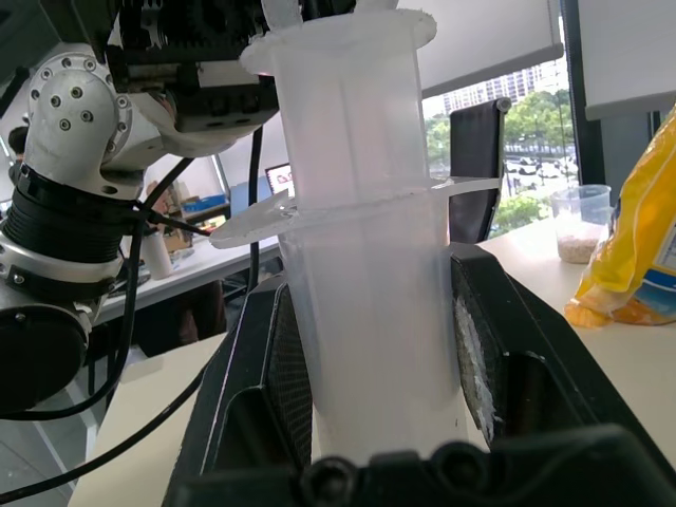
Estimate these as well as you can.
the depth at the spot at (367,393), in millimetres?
Roughly 83 millimetres from the viewpoint.
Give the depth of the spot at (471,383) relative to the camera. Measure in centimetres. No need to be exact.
Somewhere near 8 centimetres.
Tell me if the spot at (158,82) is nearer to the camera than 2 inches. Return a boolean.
False
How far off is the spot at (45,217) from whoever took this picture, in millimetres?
Around 213 millimetres.
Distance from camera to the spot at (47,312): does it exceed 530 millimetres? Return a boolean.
False
